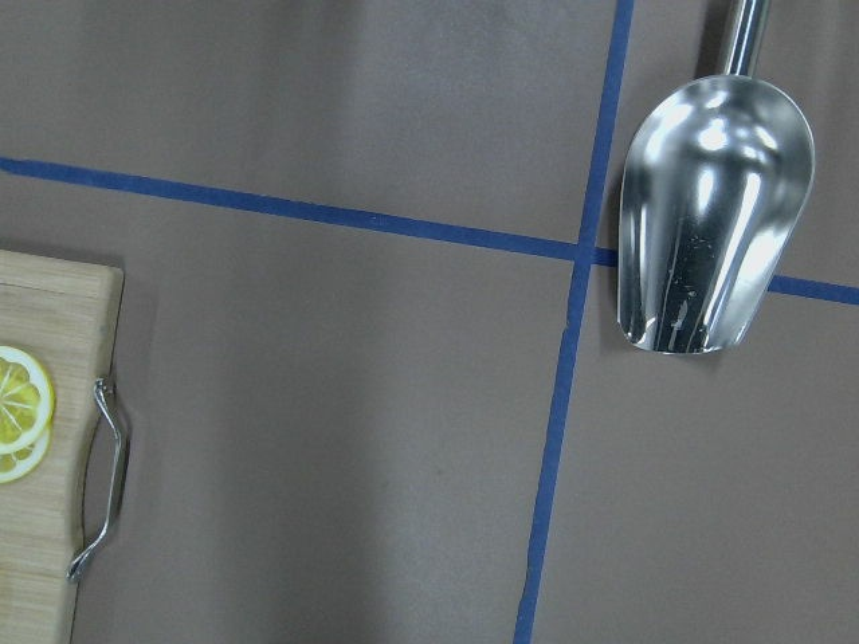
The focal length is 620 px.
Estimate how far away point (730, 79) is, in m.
0.313
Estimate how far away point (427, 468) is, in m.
0.363
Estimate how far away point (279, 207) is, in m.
0.361
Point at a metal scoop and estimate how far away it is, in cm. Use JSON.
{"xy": [720, 160], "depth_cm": 32.3}
